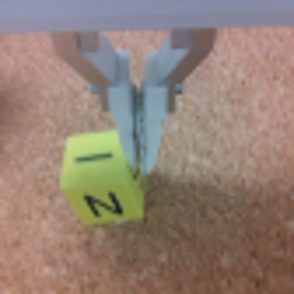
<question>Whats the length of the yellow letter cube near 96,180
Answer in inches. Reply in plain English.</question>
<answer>I'd say 1.9 inches.</answer>
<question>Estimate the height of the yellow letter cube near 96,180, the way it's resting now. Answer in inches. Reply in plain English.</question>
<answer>Its top is 1.5 inches up.</answer>
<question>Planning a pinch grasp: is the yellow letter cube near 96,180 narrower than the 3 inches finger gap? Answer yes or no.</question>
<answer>Yes</answer>
